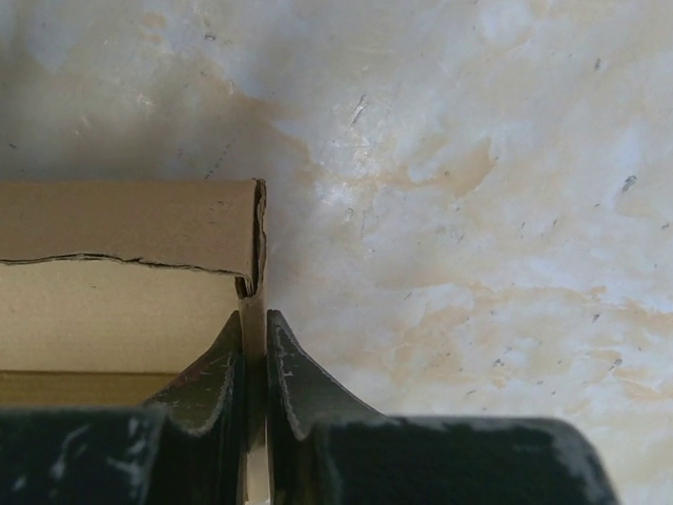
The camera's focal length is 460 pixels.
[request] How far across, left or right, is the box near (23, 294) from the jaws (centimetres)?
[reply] Left: 8.0 centimetres.
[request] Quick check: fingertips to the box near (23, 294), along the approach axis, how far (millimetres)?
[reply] 9 millimetres.
